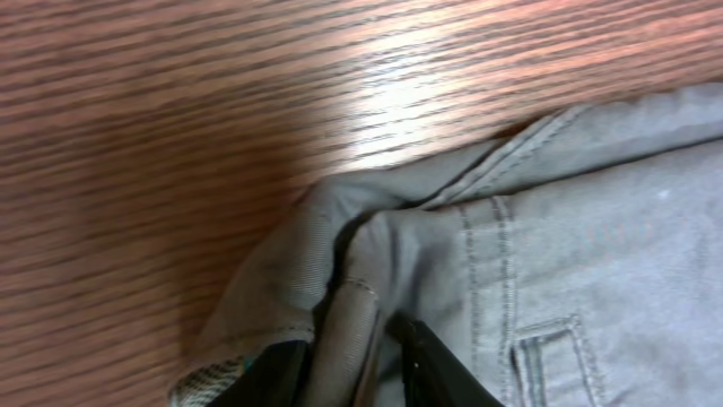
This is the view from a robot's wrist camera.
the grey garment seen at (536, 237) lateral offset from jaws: 0.052 metres to the right
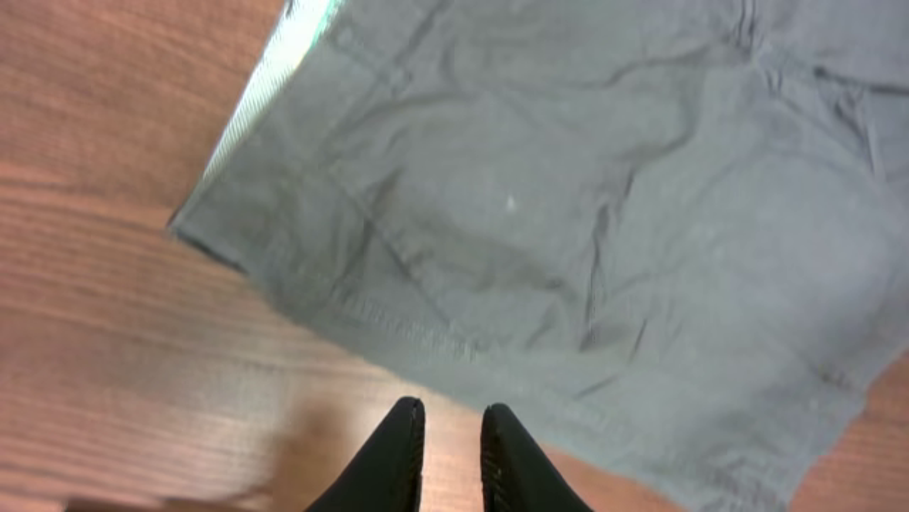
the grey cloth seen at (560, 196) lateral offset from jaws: 0.066 metres to the right
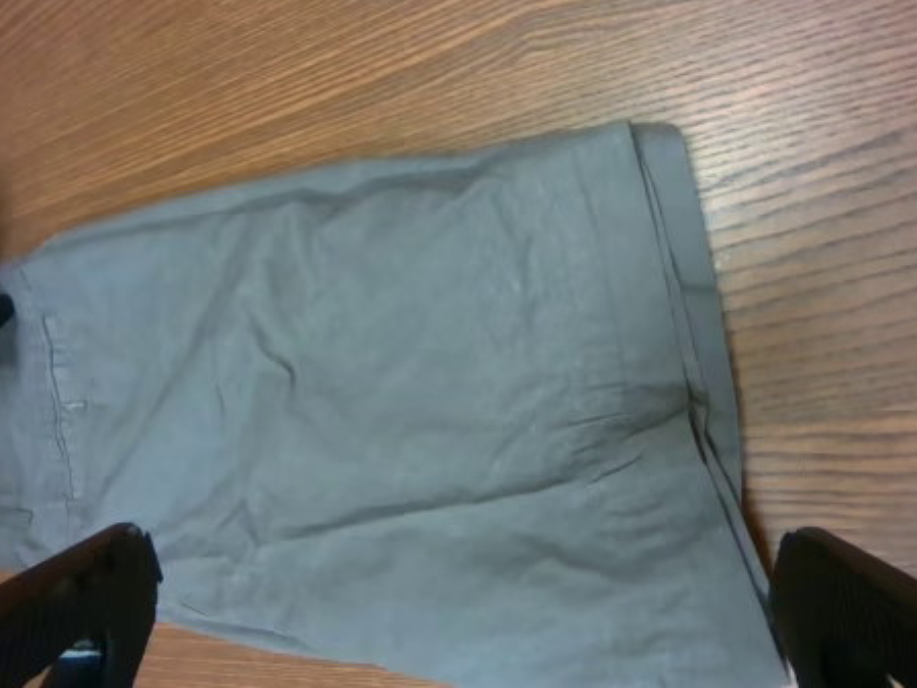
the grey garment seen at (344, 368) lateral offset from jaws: 0.071 metres to the left
